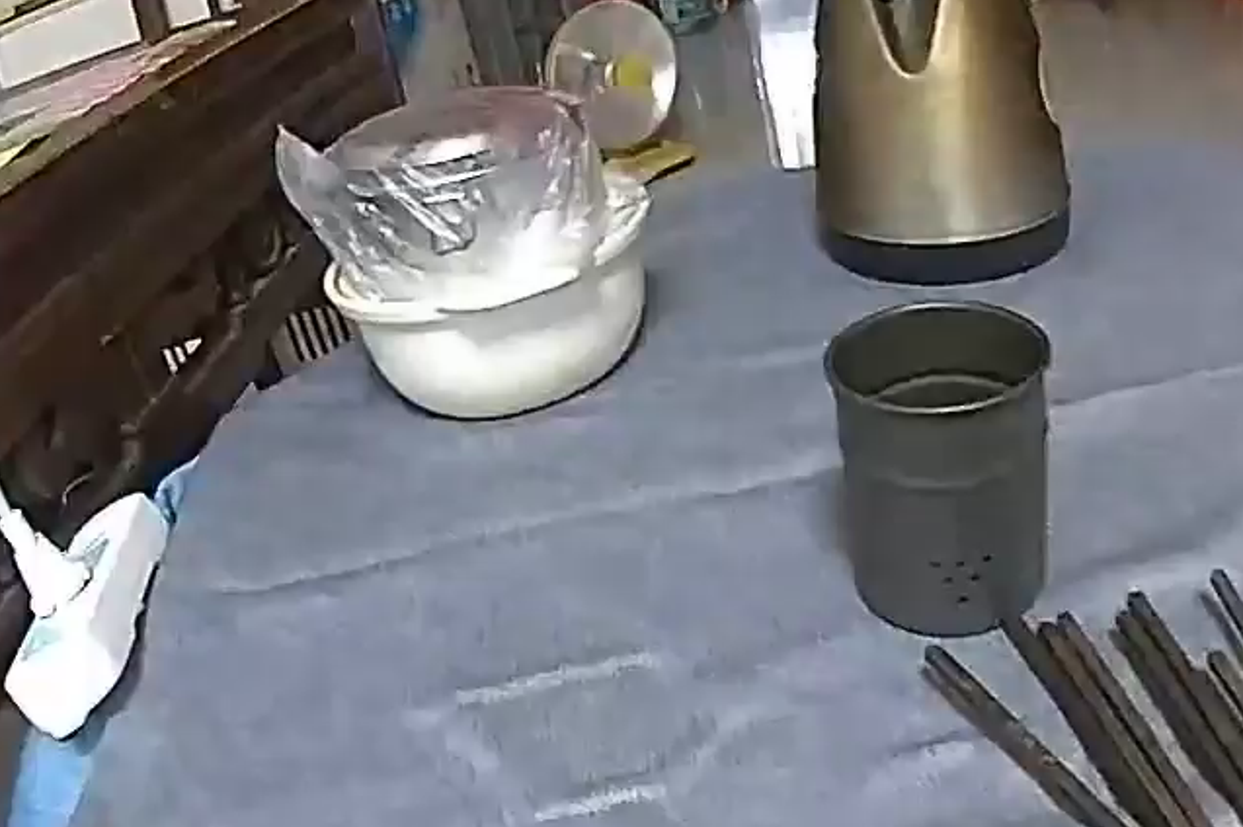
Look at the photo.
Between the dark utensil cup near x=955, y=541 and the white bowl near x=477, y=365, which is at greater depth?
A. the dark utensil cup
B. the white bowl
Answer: B
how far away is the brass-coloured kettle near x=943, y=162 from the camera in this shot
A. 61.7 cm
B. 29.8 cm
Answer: A
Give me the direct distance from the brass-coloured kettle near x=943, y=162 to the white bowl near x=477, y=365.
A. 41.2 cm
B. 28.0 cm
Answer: B
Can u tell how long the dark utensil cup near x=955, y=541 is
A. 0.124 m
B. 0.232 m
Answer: A
